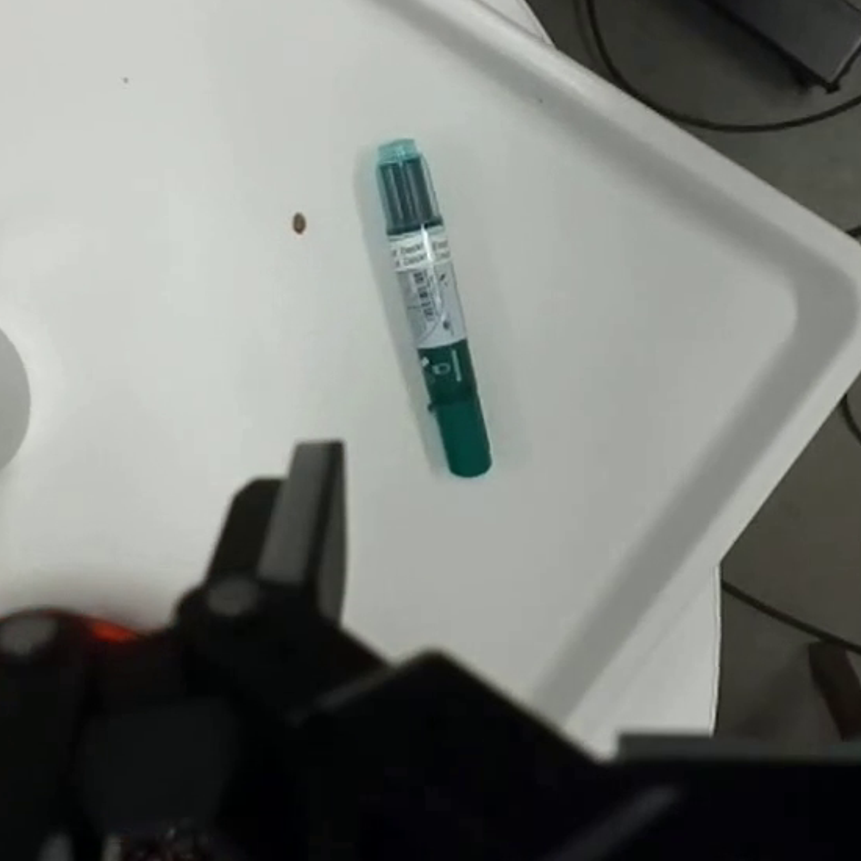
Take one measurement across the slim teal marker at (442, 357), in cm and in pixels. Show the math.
Physical span ≈ 13.3 cm
Endpoints: (397, 142), (467, 476)
Span in pixels = √((467 - 397)² + (476 - 142)²) = 341 px
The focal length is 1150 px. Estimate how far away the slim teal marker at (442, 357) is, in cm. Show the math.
Distance from the camera = focal length · physical span / span in pixels = 1150 · 13.3 / 341 = 44.9 cm
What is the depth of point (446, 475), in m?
0.471
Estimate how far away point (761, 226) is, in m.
0.427
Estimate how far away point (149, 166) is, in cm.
46.3
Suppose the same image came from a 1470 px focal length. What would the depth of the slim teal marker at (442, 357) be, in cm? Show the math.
Distance from the camera = focal length · physical span / span in pixels = 1470 · 13.3 / 341 = 57.3 cm
